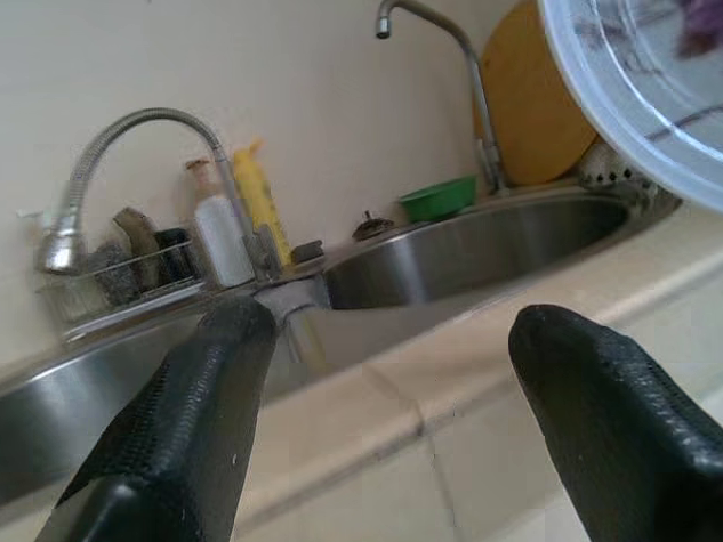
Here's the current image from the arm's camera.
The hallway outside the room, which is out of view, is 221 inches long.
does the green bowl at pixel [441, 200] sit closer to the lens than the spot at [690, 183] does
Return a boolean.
false
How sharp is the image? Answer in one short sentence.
The image is somewhat blurry and soft.
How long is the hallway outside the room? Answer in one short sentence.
The hallway is 221 inches long.
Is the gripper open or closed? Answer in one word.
Open
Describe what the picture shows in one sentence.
Two dark gripper fingers reach toward a tiled kitchen counter with metal sinks, curved faucets, bottles and a green bowl.
